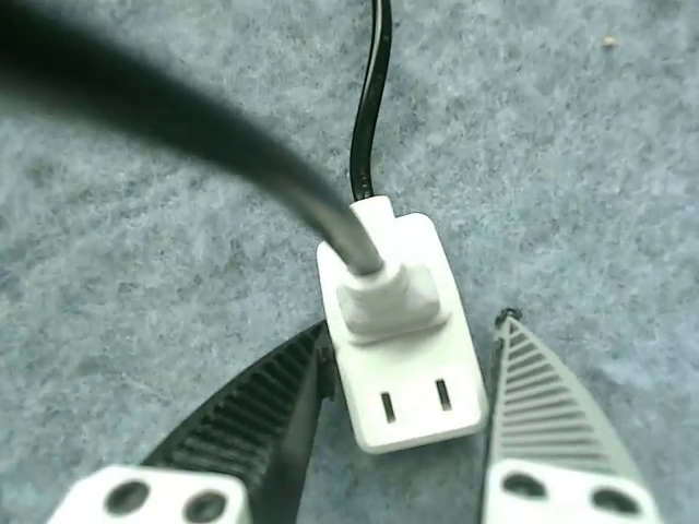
1. Does pixel (52, 261) or the white socket block at (404, 360) sit farther from the camera?
A: pixel (52, 261) B: the white socket block at (404, 360)
A
2. Checking: how far is the white socket block at (404, 360) from pixel (116, 318)?
A: 4.8 centimeters B: 16.1 centimeters C: 7.2 centimeters D: 10.8 centimeters
C
3. depth check: pixel (542, 441) beyond pixel (311, 389)?
A: No B: Yes
A
4. Could you figure out which of pixel (406, 296) and pixel (469, 456) is farther away?
A: pixel (406, 296) B: pixel (469, 456)
B
5. I want to know how far pixel (463, 295) is from the camera.
A: 12.5 centimeters B: 7.8 centimeters C: 32.7 centimeters D: 20.2 centimeters
A
6. Less than 5.3 centimeters from the camera: is that where pixel (116, 318) is?
A: No B: Yes
A
